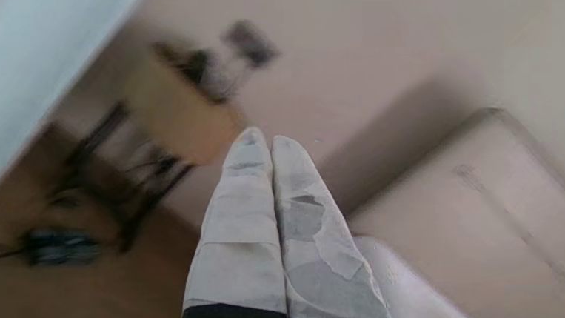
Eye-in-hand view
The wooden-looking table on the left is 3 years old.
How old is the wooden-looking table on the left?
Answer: It is 3 years old.
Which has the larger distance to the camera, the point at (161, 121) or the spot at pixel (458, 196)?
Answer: The spot at pixel (458, 196)
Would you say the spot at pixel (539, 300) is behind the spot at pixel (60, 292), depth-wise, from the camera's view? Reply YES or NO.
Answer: YES
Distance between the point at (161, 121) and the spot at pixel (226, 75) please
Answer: 0.42 m
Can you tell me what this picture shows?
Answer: A tilted, blurry view of a room with two worn, pale gripper fingers in front, a small wooden-looking table with dark legs on the left and a large pale object on the right.
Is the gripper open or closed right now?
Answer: Closed, or nearly so
